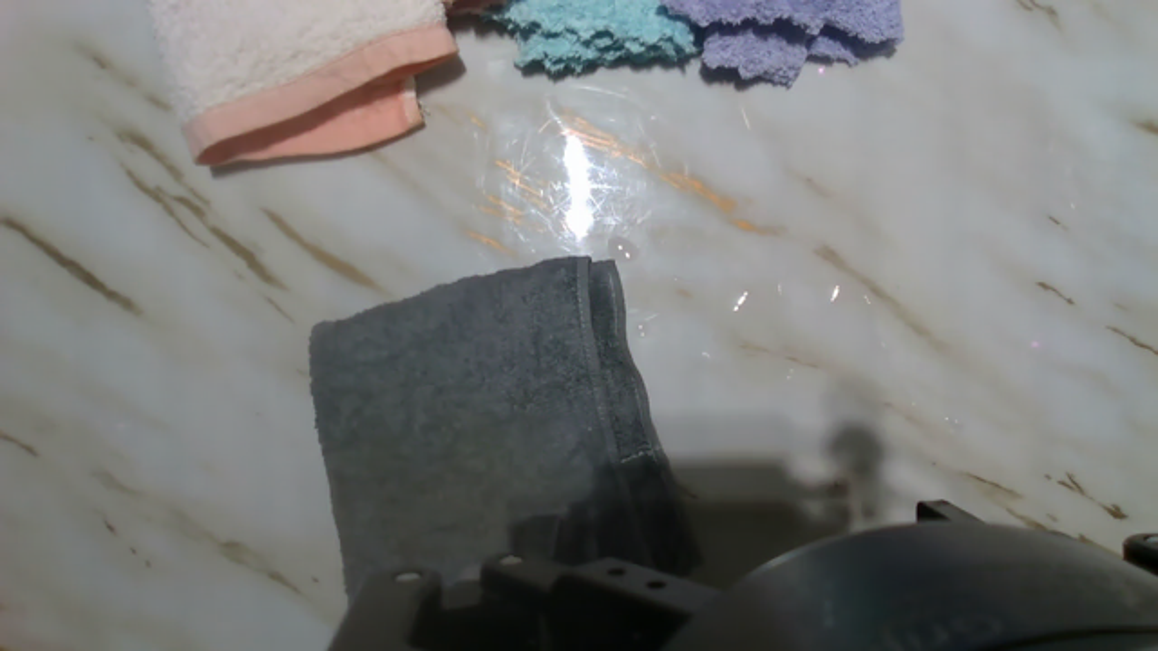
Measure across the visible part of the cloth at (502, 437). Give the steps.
Real size ~ 15.9 cm
Endpoints: (326, 469), (647, 411)
Apparent size = sqrt((647 - 326)**2 + (469 - 411)**2) = 326 px
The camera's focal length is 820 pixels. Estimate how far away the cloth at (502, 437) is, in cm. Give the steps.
Distance = focal length * real size / apparent size = 820 * 15.9 / 326 = 40.0 cm
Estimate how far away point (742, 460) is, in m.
0.431
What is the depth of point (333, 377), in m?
0.390
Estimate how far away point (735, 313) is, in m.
0.429
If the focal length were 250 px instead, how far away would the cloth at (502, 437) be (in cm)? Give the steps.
Distance = focal length * real size / apparent size = 250 * 15.9 / 326 = 12.2 cm
